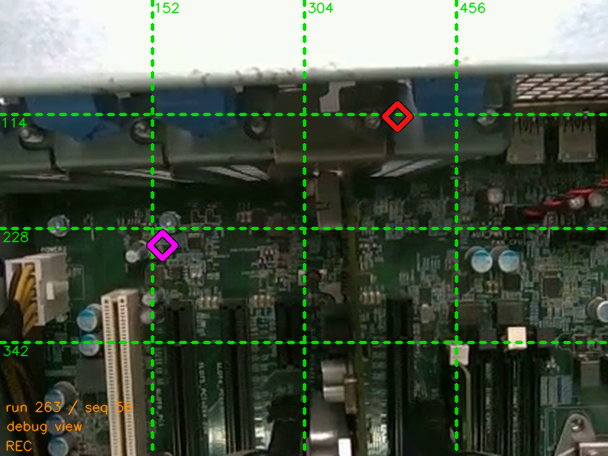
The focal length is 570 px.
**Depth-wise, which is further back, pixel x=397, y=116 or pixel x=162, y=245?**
I'd go with pixel x=162, y=245.

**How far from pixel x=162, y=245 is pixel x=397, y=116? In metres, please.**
Around 0.136 meters.

